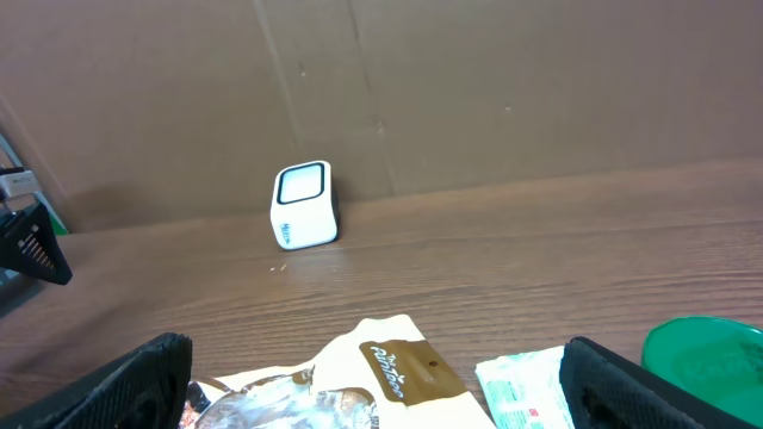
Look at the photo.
The distance separating the green lid from the fingertips is 18.4cm.
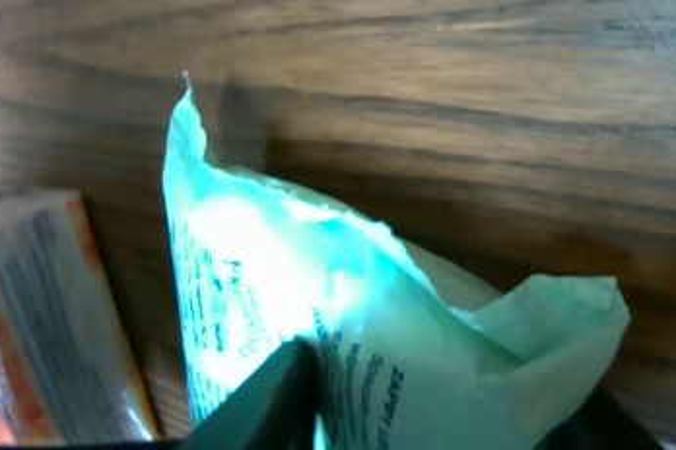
The distance separating the packet at (461, 367) from the fingertips is 2.6cm.
